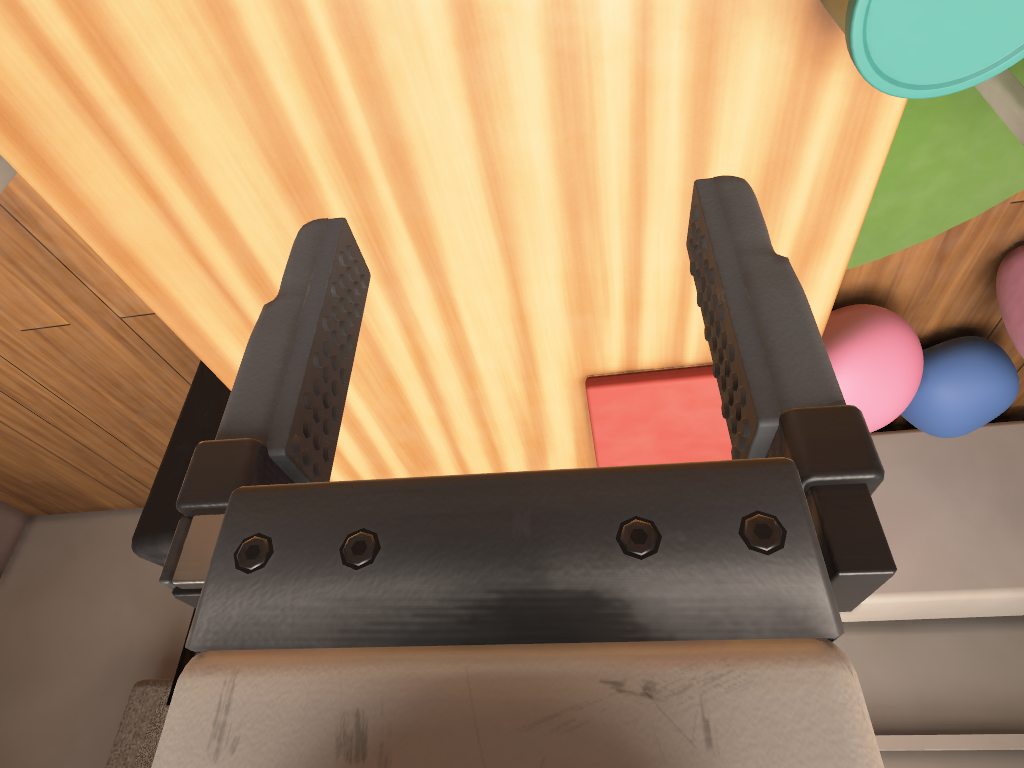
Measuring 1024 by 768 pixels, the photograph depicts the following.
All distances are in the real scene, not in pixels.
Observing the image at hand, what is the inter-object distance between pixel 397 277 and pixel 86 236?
0.781 feet

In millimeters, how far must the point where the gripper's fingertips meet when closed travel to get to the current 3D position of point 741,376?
57

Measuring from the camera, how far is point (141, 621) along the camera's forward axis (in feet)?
6.451

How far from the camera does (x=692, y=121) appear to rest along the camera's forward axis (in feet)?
1.275

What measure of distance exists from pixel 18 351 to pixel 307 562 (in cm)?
183.8

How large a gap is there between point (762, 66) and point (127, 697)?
2272mm

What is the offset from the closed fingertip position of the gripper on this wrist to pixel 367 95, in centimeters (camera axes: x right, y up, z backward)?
(-9.1, 14.7, -25.0)

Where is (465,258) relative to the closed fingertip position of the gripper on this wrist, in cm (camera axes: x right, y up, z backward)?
(-3.9, 6.8, -35.9)

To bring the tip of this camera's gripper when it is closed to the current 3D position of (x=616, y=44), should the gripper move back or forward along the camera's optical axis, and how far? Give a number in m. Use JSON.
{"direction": "forward", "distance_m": 0.224}

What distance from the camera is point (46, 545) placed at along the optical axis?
7.240 ft

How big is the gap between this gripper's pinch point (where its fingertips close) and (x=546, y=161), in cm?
31.1

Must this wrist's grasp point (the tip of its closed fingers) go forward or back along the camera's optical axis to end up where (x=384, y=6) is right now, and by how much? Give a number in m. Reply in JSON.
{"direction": "forward", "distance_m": 0.208}

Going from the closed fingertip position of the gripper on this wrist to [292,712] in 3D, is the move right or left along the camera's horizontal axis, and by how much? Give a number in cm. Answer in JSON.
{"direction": "left", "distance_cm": 2.3}

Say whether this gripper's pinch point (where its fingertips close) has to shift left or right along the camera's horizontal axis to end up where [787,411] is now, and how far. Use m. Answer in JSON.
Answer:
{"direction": "right", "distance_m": 0.036}

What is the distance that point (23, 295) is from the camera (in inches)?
51.86

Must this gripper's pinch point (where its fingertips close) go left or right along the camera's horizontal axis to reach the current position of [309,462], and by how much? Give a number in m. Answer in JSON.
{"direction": "left", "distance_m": 0.034}

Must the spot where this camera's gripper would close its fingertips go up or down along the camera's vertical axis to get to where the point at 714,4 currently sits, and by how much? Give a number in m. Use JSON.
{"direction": "up", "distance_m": 0.176}

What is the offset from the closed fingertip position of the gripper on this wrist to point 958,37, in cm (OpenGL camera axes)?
(20.5, 12.8, -15.4)

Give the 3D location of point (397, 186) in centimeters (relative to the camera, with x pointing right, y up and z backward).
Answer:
(-8.1, 14.0, -43.0)

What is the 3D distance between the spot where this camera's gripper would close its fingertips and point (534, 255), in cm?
36.3
